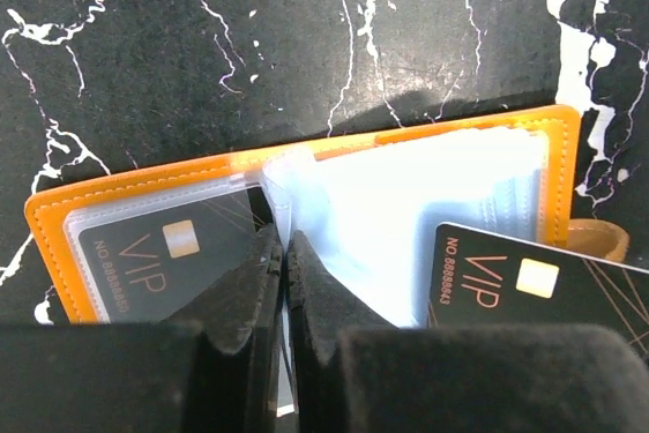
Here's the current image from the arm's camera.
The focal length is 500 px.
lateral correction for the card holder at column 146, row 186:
Left 3.8 cm
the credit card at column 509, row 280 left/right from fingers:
Right 5.9 cm
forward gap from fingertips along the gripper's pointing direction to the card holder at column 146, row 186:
0.6 cm
